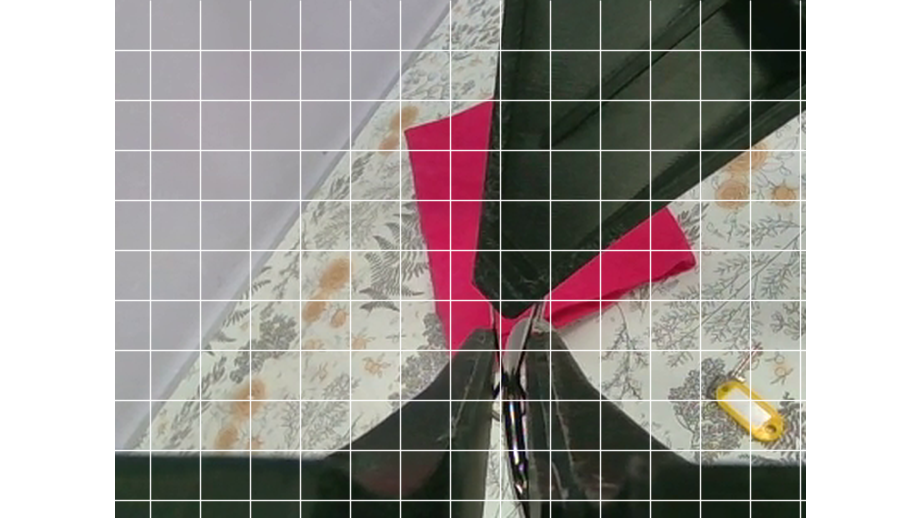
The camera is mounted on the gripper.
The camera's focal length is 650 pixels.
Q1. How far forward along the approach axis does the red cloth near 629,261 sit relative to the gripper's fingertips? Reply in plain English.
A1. Counting only the direction the gripper points, the red cloth near 629,261 is ahead of the jaw tips by 24.4 centimeters.

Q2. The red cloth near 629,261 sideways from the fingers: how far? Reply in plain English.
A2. The lateral shift required before the jaws line up with the red cloth near 629,261 is 8.7 centimeters right.

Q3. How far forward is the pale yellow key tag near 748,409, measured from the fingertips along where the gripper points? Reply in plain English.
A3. In the gripper's forward direction, the gap from the tips to the pale yellow key tag near 748,409 measures 11.7 centimeters.

